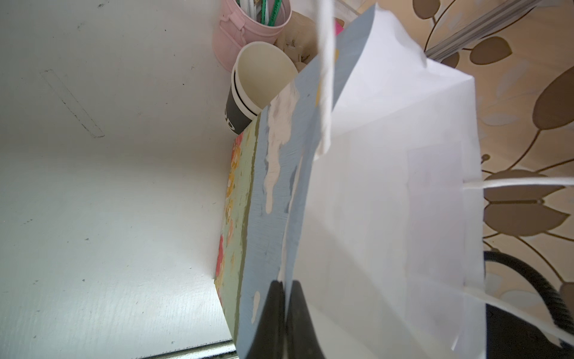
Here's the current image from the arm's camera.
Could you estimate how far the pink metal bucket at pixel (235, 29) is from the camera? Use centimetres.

roughly 27.3cm

